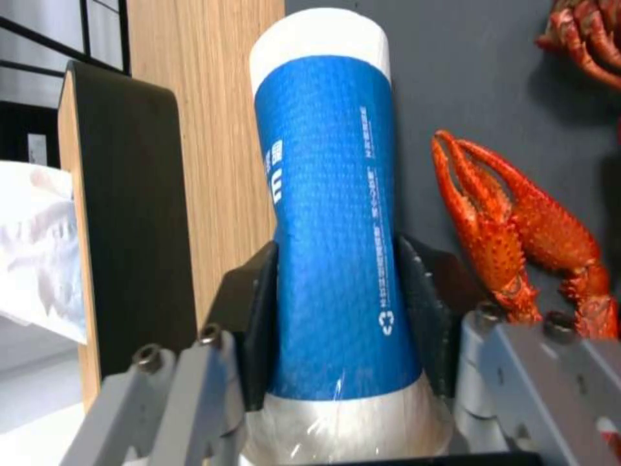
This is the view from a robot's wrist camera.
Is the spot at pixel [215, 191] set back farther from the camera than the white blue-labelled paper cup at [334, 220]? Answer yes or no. yes
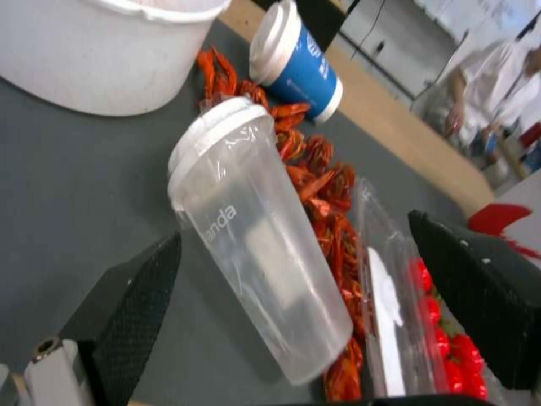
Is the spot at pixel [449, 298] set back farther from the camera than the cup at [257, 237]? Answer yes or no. no
